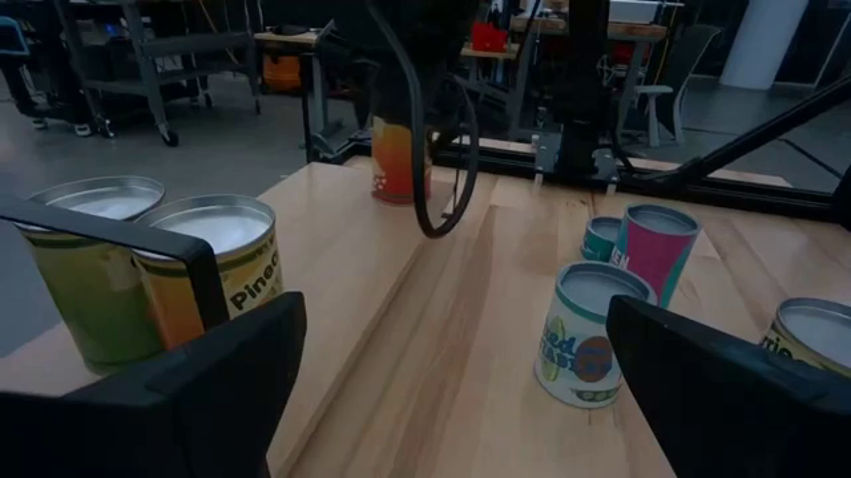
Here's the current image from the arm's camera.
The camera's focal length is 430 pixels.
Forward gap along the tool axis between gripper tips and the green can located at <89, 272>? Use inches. 3.9 inches
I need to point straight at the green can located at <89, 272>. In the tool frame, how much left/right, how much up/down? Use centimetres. left: 18.1 centimetres, down: 3.2 centimetres
